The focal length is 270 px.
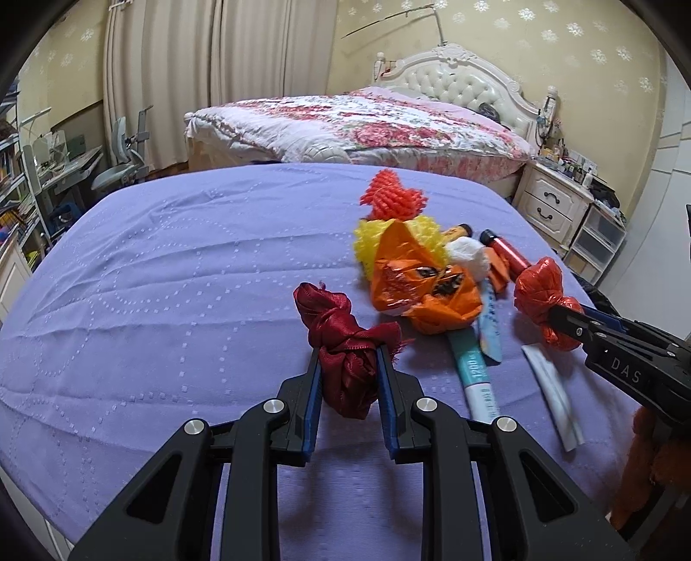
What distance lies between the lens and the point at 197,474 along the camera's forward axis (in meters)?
0.04

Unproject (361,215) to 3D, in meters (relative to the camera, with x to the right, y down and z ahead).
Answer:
(0.013, -0.083, 0.288)

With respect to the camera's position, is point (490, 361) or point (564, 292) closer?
point (490, 361)

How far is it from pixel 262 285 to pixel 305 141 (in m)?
0.45

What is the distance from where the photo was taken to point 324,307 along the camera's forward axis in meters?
0.13

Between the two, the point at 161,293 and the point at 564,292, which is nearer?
the point at 161,293

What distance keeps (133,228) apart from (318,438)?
1.028ft

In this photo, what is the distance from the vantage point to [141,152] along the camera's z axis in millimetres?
1379

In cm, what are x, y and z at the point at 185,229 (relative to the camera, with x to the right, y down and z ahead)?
(-18.0, -6.7, 24.6)

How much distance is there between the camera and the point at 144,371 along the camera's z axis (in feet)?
0.43

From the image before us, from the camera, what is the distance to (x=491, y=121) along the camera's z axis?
1347 millimetres

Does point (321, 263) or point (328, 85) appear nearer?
point (321, 263)

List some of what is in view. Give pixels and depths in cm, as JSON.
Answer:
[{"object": "crumpled dark red ribbon", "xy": [346, 345], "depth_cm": 10.9}, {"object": "purple cloth-covered table", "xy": [173, 268], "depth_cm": 20.3}]

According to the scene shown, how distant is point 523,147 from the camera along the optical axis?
117.6 cm

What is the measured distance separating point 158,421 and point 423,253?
0.661 ft

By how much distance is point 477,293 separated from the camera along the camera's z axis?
166 mm

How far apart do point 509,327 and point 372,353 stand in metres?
0.15

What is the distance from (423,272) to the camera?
0.543 ft
